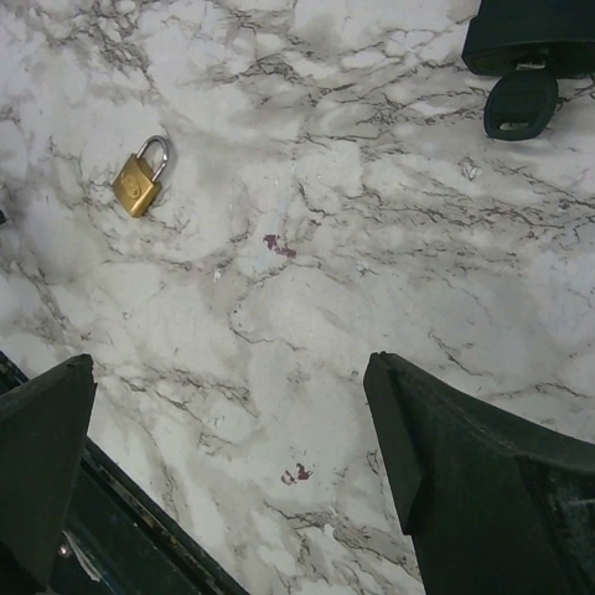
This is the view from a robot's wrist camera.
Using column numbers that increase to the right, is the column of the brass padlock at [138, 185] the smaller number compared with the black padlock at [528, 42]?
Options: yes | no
yes
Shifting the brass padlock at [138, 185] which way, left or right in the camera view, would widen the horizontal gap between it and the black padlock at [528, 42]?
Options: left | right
left
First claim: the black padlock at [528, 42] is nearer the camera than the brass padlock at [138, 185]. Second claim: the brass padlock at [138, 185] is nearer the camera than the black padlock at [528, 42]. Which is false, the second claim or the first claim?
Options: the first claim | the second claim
the second claim
